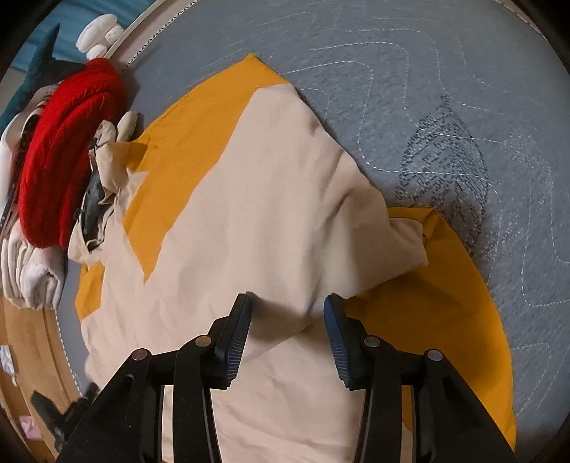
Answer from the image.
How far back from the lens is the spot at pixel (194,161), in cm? Roughly 17.9 cm from the viewpoint.
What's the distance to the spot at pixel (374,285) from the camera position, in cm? Somewhere near 11.4 cm.
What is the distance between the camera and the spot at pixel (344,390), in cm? Maybe 12.0 cm.
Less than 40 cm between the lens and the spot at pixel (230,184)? yep
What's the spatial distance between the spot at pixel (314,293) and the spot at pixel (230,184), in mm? Around 96 mm.
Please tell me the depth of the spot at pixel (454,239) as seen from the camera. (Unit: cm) The depth is 10.6 cm.
